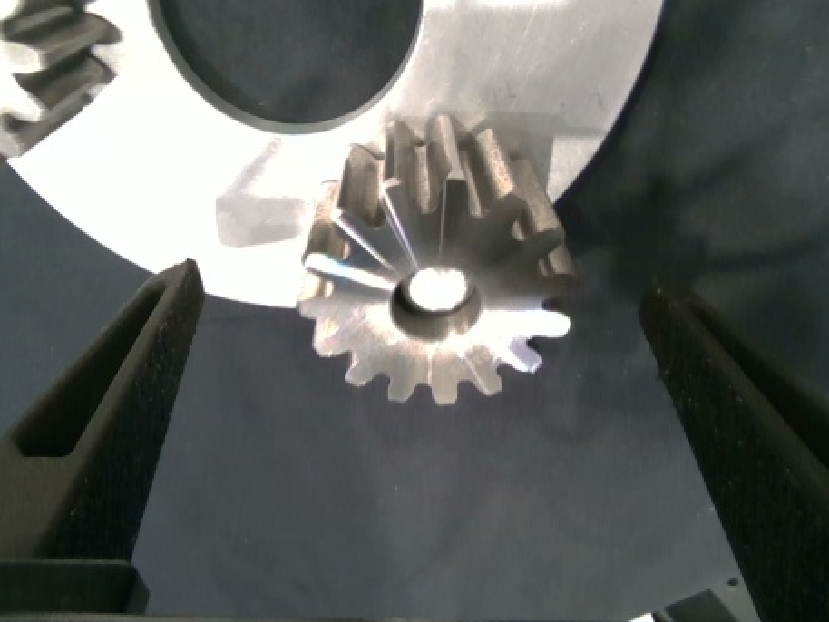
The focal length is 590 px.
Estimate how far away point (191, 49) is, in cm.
11.9
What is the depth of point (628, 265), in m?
0.150
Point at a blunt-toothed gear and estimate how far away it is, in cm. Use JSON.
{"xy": [439, 274], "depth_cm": 10.7}
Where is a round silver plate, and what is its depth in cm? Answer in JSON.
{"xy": [185, 180], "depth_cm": 12.7}
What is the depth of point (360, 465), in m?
0.192
